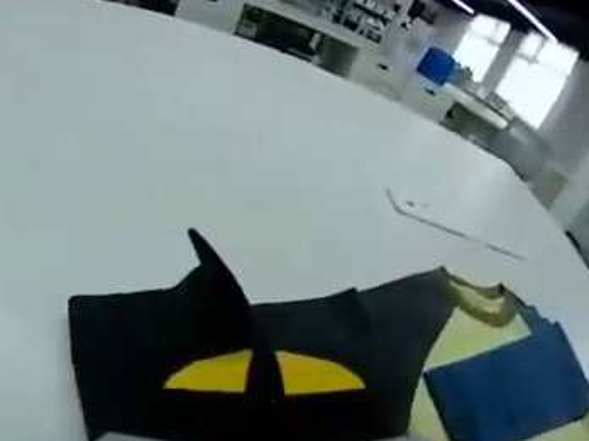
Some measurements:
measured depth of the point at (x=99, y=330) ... 6.8 inches
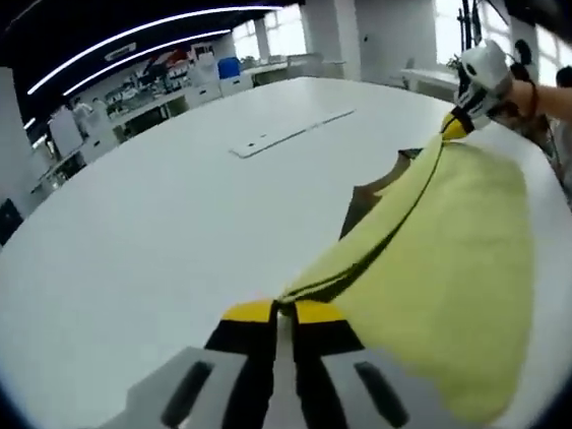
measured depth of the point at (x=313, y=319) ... 3.5 inches
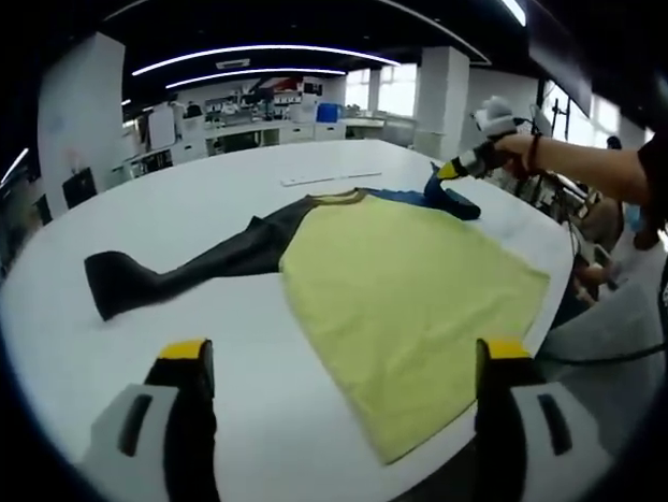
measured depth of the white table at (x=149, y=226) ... 15.0 inches
